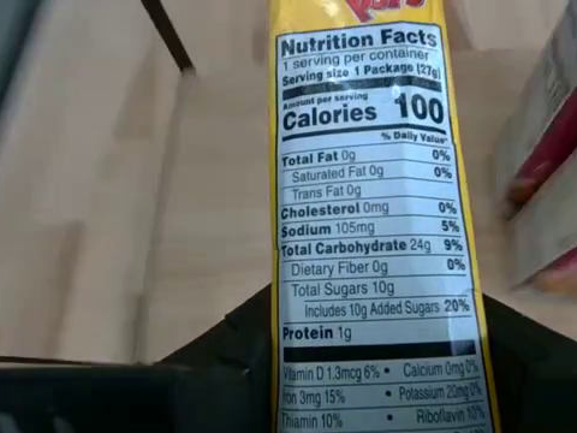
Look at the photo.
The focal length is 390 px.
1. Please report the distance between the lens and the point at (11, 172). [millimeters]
Approximately 334 millimeters
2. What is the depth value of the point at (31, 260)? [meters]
Approximately 0.298 meters
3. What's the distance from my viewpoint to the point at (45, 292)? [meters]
Approximately 0.285 meters
